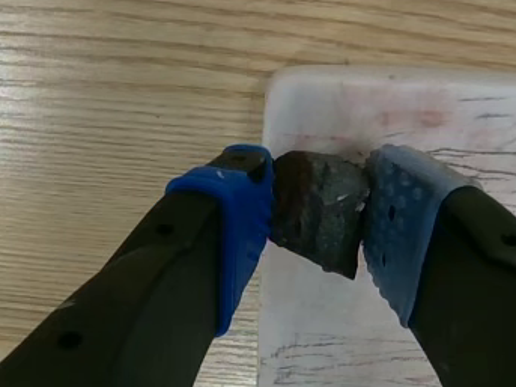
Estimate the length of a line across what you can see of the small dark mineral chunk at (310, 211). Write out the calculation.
Physical size ≈ 2.2 cm
Opposite edges: (272, 206), (360, 219)
Size in pixels = √((360 - 272)² + (219 - 206)²) = 89 px
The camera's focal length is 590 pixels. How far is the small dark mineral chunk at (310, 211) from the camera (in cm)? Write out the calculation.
Distance = focal length × physical size / size in pixels = 590 × 2.2 / 89 = 14.6 cm
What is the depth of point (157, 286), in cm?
9.1
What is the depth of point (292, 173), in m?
0.137
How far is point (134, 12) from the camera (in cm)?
12.1
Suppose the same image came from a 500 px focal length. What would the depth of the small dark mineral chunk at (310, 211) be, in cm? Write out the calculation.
Distance = focal length × physical size / size in pixels = 500 × 2.2 / 89 = 12.4 cm
